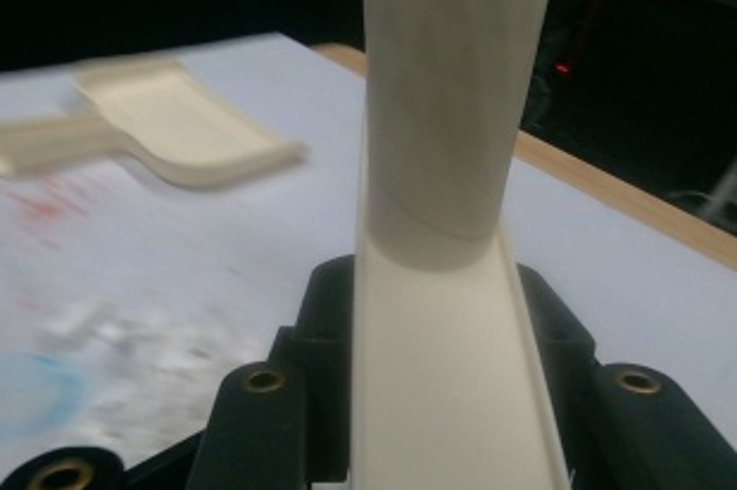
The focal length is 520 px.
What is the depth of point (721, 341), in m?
0.305
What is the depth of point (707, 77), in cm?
141.4
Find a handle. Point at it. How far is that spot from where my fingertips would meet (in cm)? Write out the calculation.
Where the fingertips would meet: pixel (420, 315), depth ≈ 11.2 cm
Handle: pixel (10, 148), depth ≈ 30.2 cm
Forward = object depth − fingertip depth = 30.2 − 11.2 = 19.0 cm
Right of the fingertips ≈ -22.6 cm
Down from the fingertips ≈ -8.7 cm
Straight-line distance = √(forward² + right² + down²) = √(19.0² + (-22.6)² + (-8.7)²) = 30.8 cm
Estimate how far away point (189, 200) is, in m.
0.320
